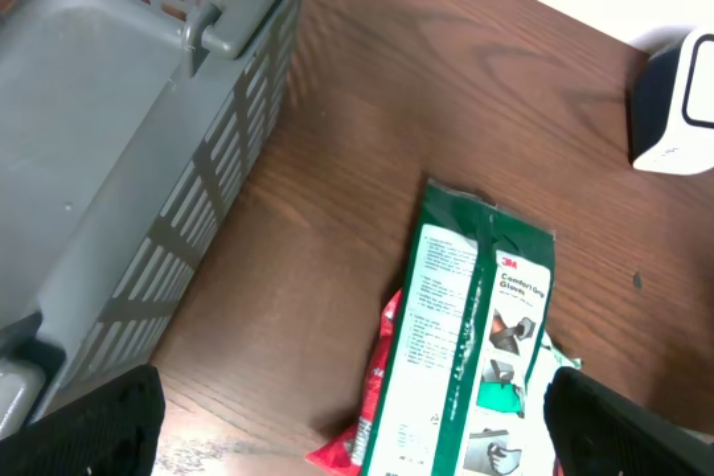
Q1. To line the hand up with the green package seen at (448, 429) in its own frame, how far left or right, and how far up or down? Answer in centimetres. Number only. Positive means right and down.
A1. (+7.6, +20.5)

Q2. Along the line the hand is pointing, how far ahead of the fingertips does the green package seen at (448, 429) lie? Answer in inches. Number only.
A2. 6.4

